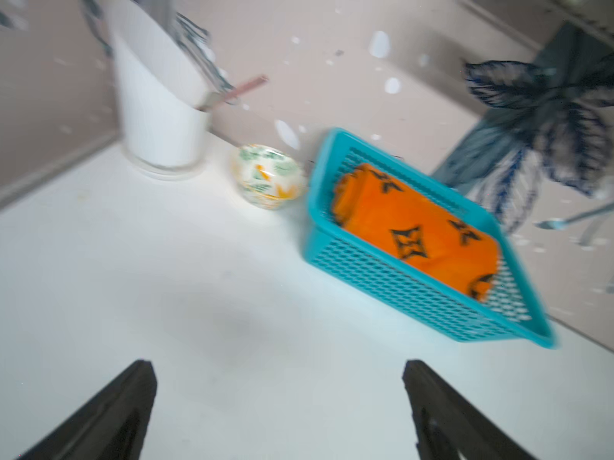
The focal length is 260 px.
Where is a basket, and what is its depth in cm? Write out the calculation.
Pixel: (396, 294)
Edges: (309, 187), (543, 311)
Apparent size = √((543 − 309)² + (311 − 187)²) = 265 px
Physical size ≈ 34.8 cm
Depth = focal length × physical size ÷ apparent size = 260 × 34.8 ÷ 265 = 34.1 cm
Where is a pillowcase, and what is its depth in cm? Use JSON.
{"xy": [416, 227], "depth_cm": 40.2}
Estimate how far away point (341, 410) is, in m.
0.28
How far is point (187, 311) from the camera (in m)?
0.28
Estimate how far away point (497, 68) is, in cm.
38.1
